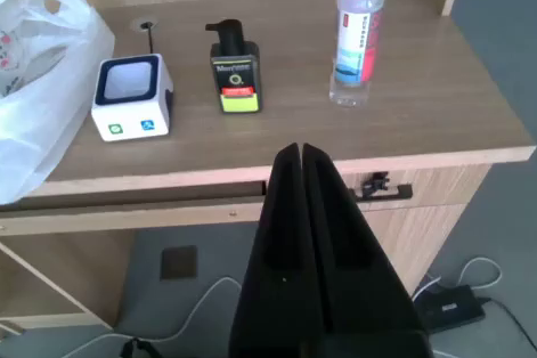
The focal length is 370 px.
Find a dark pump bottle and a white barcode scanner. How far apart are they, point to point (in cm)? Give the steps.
Dark pump bottle: pixel (235, 68), depth ≈ 50.3 cm
White barcode scanner: pixel (132, 97), depth ≈ 50.9 cm
Gap across the image ≈ 14.6 cm
Depth gap = 50.9 − 50.3 = 0.6 cm
Distance = √(gap across the image² + depth gap²) = √(14.6² + 0.6²) = 14.6 cm
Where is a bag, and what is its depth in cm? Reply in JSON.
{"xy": [2, 80], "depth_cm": 58.0}
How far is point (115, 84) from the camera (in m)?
0.522
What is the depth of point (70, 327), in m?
1.068
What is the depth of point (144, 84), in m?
0.519
